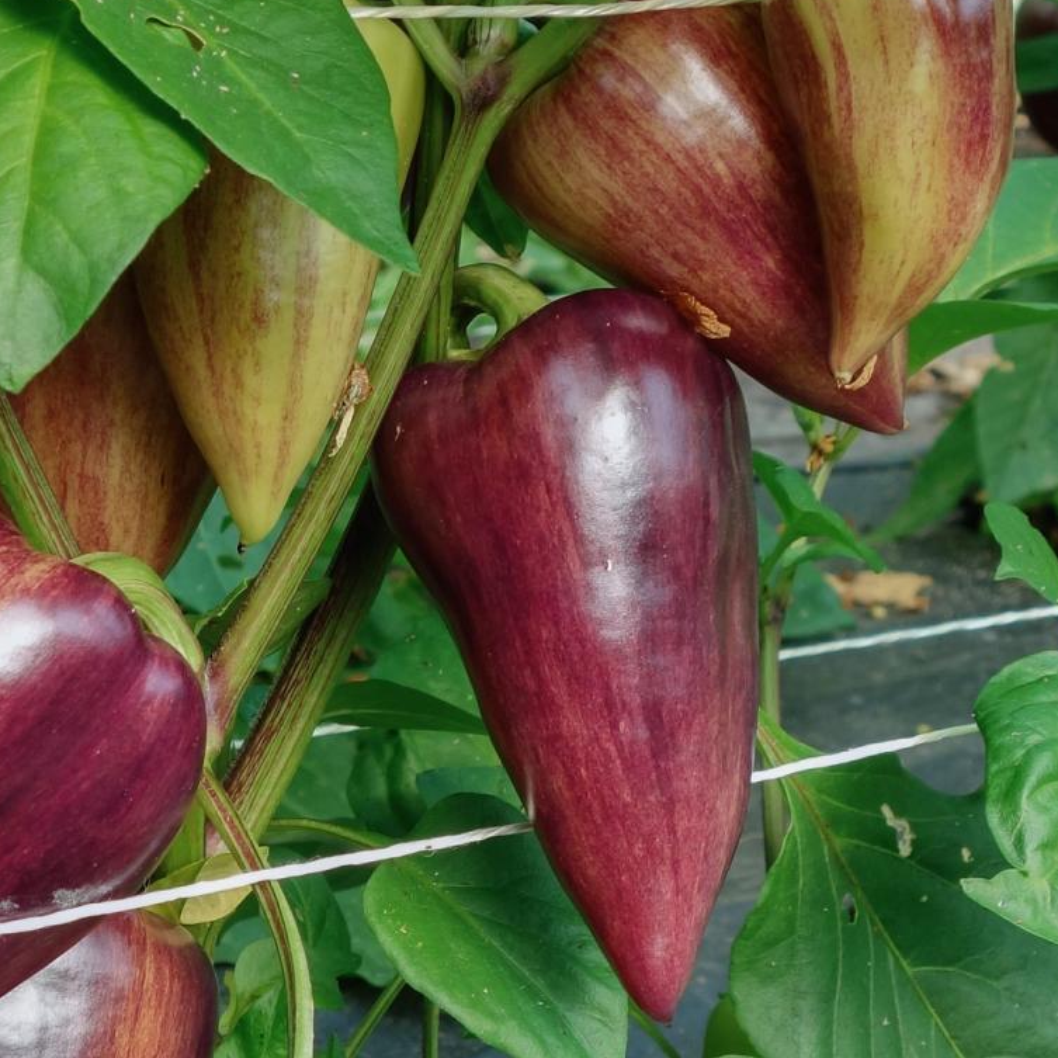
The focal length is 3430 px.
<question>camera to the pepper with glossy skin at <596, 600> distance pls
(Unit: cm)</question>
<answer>The camera is 55.4cm from the pepper with glossy skin at <596, 600>.</answer>
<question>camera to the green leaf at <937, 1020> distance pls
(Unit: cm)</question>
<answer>The camera is 66.7cm from the green leaf at <937, 1020>.</answer>
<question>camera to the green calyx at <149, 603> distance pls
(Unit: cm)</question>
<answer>The camera is 53.3cm from the green calyx at <149, 603>.</answer>
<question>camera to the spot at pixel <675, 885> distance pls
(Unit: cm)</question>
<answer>The camera is 55.9cm from the spot at pixel <675, 885>.</answer>
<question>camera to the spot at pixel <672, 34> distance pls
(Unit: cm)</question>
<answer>The camera is 56.3cm from the spot at pixel <672, 34>.</answer>
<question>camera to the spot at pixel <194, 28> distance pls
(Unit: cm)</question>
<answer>The camera is 52.3cm from the spot at pixel <194, 28>.</answer>
